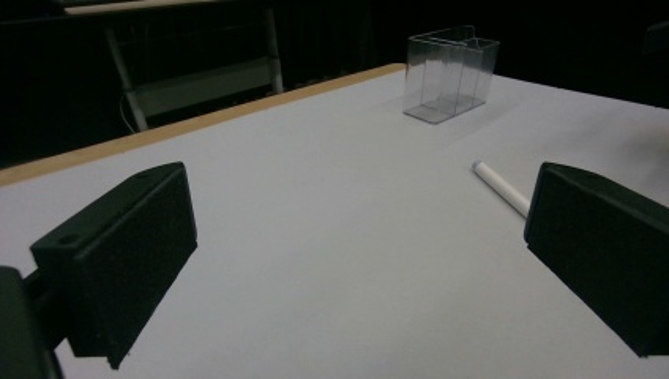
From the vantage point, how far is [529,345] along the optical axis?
19.5 cm

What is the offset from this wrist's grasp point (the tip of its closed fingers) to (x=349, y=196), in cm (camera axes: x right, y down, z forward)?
(0.5, 0.1, 21.5)

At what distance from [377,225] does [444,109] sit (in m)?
0.244

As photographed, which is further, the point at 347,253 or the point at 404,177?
the point at 404,177

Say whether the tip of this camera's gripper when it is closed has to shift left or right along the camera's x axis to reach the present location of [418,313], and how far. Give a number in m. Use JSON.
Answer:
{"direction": "right", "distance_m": 0.044}

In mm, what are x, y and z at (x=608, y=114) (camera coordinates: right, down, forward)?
(374, -101, 460)

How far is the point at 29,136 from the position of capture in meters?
1.501

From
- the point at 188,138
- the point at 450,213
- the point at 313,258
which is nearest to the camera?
the point at 313,258

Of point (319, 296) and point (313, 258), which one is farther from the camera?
point (313, 258)

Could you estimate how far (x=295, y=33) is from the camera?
231.6cm

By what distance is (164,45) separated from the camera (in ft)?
5.826

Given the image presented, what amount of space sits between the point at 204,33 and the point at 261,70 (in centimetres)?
37.2

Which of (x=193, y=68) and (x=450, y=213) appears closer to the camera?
(x=450, y=213)

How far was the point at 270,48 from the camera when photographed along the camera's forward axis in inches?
69.99

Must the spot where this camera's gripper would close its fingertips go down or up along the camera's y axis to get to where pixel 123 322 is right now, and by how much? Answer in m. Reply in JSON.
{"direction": "down", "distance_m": 0.018}

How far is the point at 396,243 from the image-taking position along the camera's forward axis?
0.889 ft

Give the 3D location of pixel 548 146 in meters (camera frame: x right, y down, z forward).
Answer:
(0.251, -0.050, 0.395)

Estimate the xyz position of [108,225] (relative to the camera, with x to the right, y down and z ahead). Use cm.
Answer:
(-4.0, 0.7, 6.1)

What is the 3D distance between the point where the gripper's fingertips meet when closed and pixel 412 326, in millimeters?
129

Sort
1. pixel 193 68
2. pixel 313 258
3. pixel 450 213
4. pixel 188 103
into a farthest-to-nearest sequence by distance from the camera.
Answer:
pixel 193 68, pixel 188 103, pixel 450 213, pixel 313 258

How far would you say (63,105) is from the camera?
1.500 meters

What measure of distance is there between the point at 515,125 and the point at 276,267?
1.203ft

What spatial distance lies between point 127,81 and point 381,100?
1.384 meters

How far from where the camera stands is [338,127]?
1.504 ft

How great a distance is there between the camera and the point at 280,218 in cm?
30.4

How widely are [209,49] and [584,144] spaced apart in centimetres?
194.9

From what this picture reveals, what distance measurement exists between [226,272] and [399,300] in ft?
0.416
